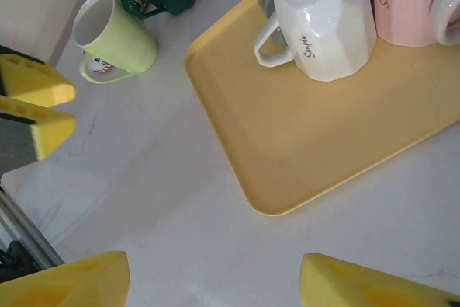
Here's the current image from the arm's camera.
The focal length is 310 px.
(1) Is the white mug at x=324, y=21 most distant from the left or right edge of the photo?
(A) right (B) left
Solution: (B) left
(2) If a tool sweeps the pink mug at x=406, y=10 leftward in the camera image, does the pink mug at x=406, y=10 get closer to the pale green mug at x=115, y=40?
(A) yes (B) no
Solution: (A) yes
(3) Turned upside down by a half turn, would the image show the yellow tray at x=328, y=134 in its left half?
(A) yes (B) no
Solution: (A) yes
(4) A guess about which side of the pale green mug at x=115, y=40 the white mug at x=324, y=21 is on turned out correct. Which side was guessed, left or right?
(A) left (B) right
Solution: (B) right
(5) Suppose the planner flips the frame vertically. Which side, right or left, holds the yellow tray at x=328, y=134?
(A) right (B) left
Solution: (A) right
